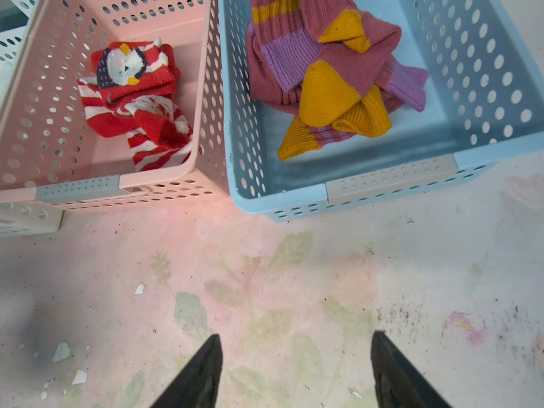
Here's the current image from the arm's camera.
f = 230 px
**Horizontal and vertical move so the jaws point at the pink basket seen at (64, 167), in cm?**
26.7cm to the left / 1.1cm up

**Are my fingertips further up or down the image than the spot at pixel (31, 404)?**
up

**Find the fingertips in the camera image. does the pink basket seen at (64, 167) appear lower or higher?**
higher

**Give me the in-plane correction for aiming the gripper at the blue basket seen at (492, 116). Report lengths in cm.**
16.0cm to the right / 6.9cm up

